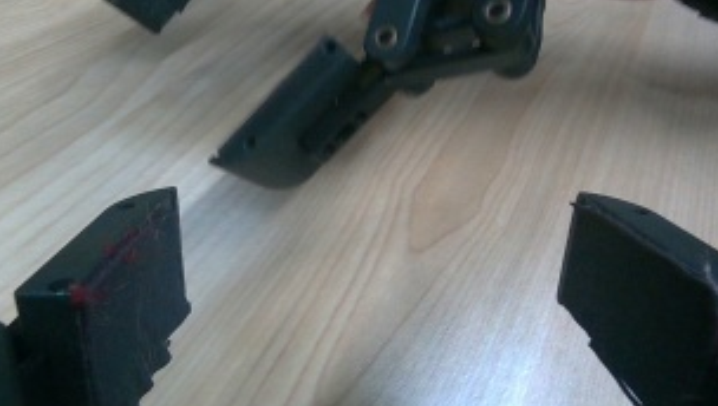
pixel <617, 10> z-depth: 30.0 cm
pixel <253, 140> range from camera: 11.5 cm
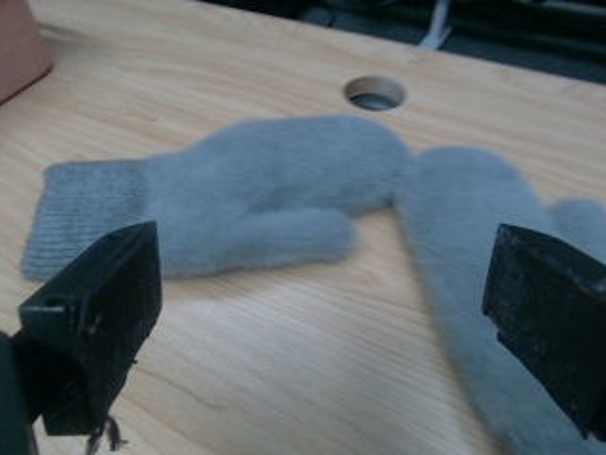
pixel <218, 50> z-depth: 38.2 cm
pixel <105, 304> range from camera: 7.1 cm
